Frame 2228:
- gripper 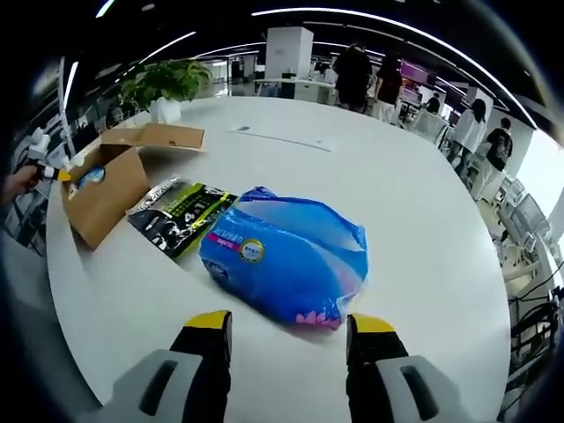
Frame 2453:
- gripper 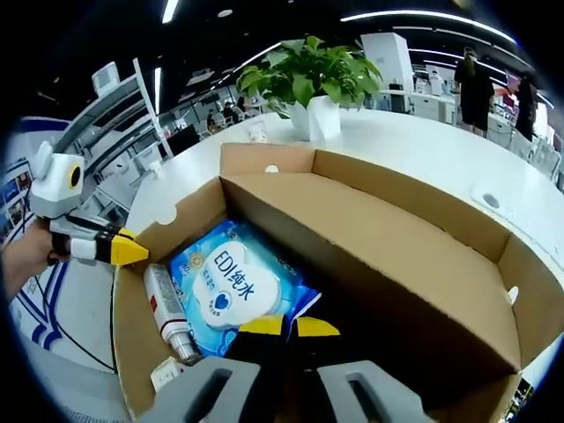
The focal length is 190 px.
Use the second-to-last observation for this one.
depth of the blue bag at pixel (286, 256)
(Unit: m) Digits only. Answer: 0.129
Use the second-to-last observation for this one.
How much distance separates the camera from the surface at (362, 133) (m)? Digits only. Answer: 0.514
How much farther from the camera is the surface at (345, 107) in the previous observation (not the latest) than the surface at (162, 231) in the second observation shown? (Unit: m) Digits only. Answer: 2.072
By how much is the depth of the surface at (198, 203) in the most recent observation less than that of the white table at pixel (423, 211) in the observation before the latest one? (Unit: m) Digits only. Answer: 0.071
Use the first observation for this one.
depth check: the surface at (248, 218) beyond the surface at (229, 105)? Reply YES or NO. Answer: NO
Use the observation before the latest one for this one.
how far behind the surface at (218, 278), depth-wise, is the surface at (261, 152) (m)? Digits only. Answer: 0.199
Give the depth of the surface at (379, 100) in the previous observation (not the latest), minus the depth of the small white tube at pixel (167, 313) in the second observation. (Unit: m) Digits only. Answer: 1.796
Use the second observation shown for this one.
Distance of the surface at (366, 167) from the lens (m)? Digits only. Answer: 0.216
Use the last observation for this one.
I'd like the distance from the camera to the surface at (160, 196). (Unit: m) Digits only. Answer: 0.512
